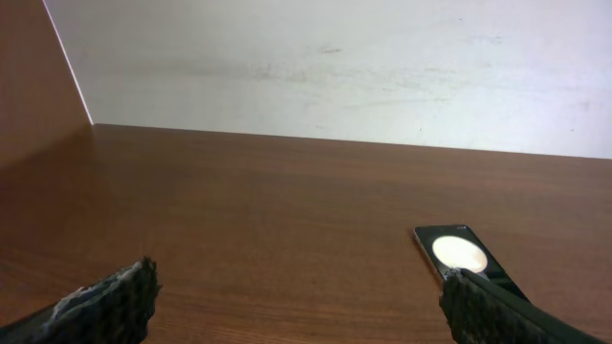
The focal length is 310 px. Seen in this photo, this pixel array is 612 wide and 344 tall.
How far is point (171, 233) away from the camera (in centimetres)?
37.5

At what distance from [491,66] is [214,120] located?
531mm

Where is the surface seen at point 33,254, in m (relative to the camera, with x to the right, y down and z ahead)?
(-0.303, 0.091, 0.342)

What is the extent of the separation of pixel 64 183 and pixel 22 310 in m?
0.249

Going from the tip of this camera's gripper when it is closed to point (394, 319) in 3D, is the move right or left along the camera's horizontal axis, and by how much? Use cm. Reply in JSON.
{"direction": "right", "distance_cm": 8.0}

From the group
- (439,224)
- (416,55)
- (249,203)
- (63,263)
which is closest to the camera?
(63,263)

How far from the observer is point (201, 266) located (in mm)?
331

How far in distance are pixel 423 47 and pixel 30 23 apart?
2.358ft

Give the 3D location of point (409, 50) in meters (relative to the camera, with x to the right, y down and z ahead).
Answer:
(0.179, -0.212, 0.535)

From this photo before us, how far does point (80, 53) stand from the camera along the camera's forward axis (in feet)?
2.049

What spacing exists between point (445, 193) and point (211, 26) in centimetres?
49.3

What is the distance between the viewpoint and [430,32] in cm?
51.8

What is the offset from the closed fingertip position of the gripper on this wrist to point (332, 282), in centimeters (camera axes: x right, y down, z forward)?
(2.7, 7.7, 21.7)

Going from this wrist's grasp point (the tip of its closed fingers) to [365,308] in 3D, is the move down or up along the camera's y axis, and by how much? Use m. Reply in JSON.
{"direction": "down", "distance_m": 0.092}

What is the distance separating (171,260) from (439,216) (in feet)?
1.097

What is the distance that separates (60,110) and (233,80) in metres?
0.368

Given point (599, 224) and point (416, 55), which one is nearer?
point (599, 224)

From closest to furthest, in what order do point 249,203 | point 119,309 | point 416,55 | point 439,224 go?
point 119,309
point 439,224
point 249,203
point 416,55

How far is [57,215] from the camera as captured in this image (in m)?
0.403

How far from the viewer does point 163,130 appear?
26.35 inches

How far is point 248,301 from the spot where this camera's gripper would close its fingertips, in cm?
22.3

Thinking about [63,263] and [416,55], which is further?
[416,55]

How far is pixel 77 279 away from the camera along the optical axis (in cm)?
31.2

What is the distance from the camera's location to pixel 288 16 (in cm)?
53.7

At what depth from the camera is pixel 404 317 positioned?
278 millimetres

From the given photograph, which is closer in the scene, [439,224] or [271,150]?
[439,224]

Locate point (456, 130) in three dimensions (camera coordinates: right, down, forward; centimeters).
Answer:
(28.7, -8.0, 59.0)
